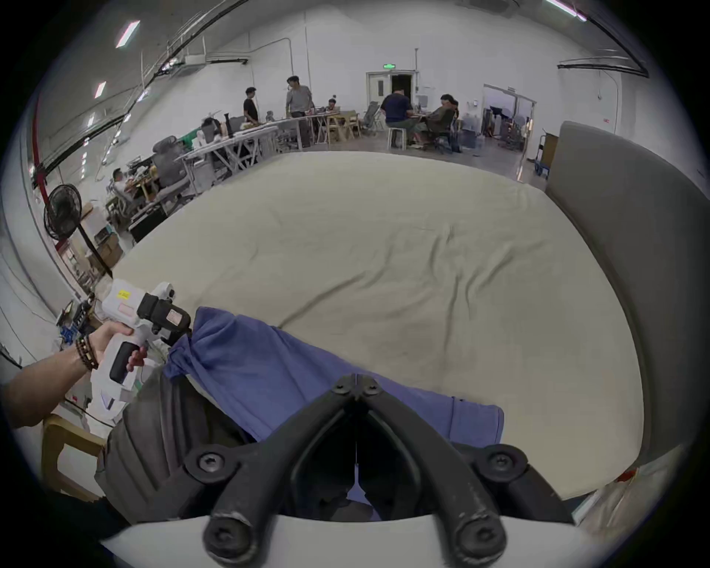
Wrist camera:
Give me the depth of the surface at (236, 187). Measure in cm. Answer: 92.0
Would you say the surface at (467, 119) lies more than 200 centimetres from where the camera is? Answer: Yes
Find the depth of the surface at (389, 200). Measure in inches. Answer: 25.8
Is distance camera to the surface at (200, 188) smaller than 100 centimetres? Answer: No
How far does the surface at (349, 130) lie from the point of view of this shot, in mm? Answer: 4193
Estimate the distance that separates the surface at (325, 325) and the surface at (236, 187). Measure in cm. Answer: 100.0
